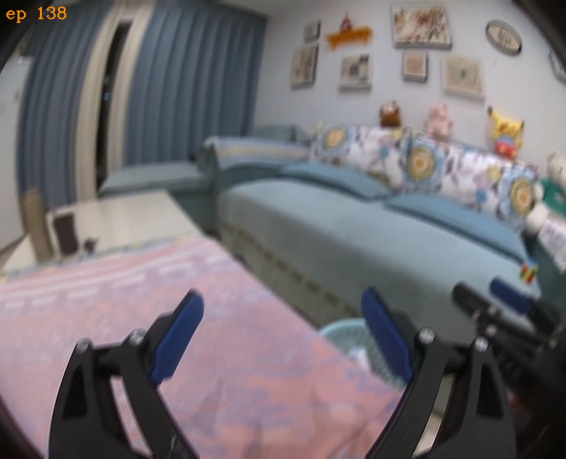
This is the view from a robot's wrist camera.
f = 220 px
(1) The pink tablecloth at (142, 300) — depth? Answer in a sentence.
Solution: The camera is 0.281 m from the pink tablecloth at (142, 300).
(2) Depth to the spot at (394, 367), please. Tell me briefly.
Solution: Close to 0.066 m.
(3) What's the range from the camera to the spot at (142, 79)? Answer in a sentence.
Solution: It's roughly 1.401 m from the lens.
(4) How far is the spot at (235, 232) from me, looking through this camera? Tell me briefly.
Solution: About 1.106 m from the camera.
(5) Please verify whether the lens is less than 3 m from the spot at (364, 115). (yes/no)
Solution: yes
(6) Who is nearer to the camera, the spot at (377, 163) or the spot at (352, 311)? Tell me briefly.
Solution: the spot at (352, 311)
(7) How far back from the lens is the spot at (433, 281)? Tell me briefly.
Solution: Close to 0.417 m.
